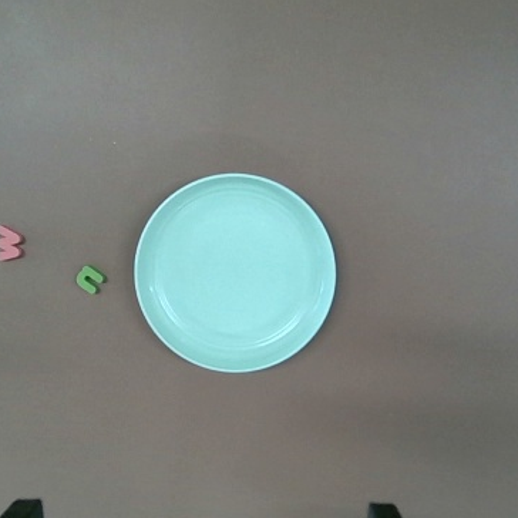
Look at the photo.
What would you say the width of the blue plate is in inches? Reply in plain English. About 8 in across.
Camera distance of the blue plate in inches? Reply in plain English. The depth is 22 in.
